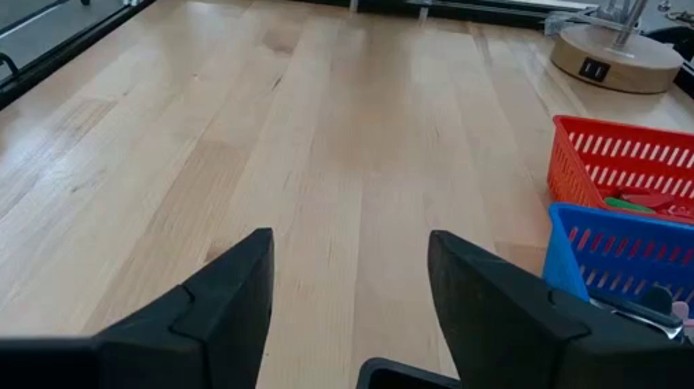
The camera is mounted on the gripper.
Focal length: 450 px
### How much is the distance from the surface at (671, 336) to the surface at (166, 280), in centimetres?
26.5 centimetres

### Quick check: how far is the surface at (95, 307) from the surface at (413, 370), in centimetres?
17.3 centimetres

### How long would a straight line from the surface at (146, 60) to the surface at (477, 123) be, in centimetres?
36.2 centimetres

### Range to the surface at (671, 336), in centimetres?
23.0 centimetres

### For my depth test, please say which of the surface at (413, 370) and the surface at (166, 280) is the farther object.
the surface at (166, 280)

